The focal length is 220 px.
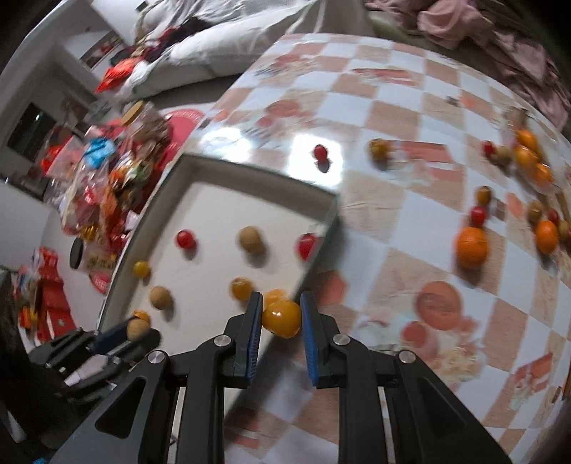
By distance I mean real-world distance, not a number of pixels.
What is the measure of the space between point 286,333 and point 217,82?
180.2cm

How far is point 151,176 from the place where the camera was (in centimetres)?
52.9

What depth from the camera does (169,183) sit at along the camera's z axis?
24.9 cm

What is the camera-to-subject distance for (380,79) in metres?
0.24

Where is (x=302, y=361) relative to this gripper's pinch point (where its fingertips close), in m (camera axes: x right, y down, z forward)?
(0.018, 0.066, 0.043)

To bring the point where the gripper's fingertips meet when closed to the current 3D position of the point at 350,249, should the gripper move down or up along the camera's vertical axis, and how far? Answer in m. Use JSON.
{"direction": "up", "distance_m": 0.032}

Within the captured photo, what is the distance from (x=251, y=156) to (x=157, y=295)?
0.19 m

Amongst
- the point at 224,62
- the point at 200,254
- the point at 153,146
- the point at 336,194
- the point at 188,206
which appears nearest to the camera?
the point at 336,194

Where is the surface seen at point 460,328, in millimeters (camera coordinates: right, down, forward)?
(160, 75, 135)

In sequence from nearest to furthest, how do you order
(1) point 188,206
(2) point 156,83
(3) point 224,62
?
(1) point 188,206
(3) point 224,62
(2) point 156,83

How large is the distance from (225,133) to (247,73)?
0.18 m

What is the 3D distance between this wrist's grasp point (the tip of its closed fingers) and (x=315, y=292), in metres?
0.07

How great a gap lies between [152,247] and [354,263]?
0.24 metres

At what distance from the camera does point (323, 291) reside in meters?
0.18

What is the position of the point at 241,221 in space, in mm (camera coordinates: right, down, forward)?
(-40, -24, 225)

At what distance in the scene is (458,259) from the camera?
0.14 m

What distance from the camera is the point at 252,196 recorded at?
231mm

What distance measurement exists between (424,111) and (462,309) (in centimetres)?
24.1

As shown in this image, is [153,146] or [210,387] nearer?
[210,387]

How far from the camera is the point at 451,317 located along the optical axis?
0.464 feet

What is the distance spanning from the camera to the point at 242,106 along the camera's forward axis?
29.3cm

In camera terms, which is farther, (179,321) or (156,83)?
(156,83)

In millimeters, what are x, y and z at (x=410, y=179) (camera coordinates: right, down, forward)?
(132, -65, 187)

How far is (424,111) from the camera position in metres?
0.20

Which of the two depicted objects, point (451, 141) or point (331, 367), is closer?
point (331, 367)

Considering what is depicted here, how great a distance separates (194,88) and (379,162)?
6.112 ft

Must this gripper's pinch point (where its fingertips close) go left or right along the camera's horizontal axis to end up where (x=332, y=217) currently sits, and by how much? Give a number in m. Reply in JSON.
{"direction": "right", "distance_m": 0.039}
